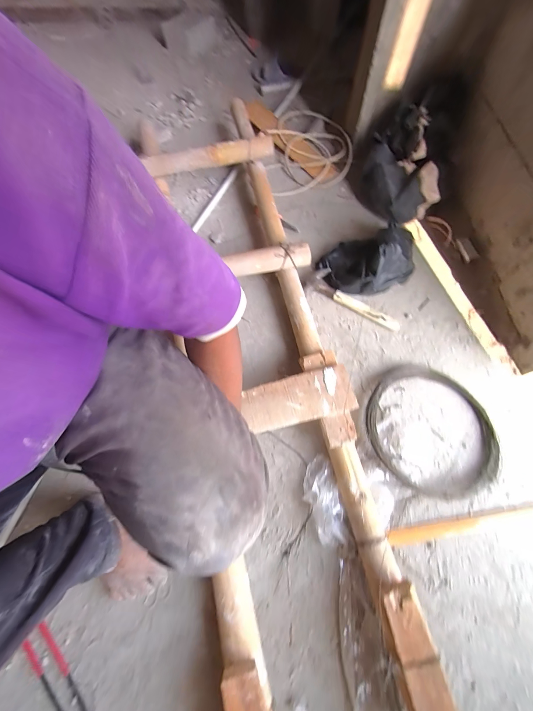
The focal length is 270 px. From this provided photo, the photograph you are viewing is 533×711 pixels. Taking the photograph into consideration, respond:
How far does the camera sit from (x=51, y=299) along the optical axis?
166 mm

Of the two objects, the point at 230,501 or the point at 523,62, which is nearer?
the point at 230,501

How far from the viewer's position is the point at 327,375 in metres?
0.592

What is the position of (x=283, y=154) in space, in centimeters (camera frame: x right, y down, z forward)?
(6.1, -72.3, 98.3)

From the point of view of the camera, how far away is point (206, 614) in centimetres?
51.6

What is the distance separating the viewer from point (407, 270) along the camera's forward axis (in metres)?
0.705

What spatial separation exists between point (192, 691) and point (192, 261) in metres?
0.706

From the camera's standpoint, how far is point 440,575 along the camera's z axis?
525 millimetres

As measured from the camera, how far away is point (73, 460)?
297 mm

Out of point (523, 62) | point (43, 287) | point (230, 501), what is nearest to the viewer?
point (43, 287)

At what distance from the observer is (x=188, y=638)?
506 mm

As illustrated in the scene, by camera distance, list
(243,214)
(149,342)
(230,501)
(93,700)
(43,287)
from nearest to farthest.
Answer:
(43,287) → (230,501) → (149,342) → (93,700) → (243,214)

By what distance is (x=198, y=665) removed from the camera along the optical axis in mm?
486

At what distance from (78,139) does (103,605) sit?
726 millimetres

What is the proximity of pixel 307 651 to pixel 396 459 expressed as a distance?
385 millimetres

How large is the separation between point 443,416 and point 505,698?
1.544 ft

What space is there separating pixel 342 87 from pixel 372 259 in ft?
2.876

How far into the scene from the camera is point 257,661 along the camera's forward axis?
434mm

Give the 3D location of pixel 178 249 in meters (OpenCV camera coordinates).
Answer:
(-0.066, -0.079, 0.205)

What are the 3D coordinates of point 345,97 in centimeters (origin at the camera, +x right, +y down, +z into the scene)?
(31.5, -103.5, 109.7)

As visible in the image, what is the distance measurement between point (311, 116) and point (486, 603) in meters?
1.436

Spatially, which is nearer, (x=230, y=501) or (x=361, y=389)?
(x=230, y=501)

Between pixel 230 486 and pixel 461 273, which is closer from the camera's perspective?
pixel 230 486
